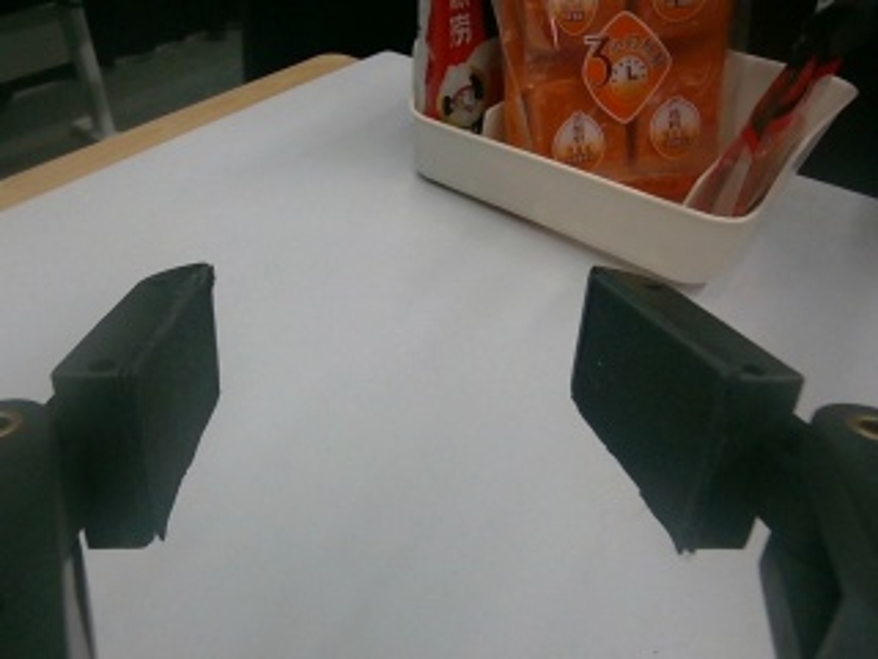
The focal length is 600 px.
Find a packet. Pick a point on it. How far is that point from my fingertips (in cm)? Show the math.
Where the fingertips would meet: at (388, 304), depth ~ 10.8 cm
Packet: at (615, 61), depth ~ 35.0 cm
Forward = object depth - fingertip depth = 35.0 - 10.8 = 24.2 cm
Right of the fingertips ~ 14.5 cm
Down from the fingertips ~ -15.4 cm
Distance = sqrt(forward**2 + right**2 + down**2) = sqrt(24.2**2 + 14.5**2 + (-15.4)**2) = 32.1 cm
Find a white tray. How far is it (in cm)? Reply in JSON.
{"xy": [676, 240], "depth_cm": 32.7}
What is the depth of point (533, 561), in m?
0.228
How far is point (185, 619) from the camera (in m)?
0.208
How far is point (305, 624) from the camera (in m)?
0.209
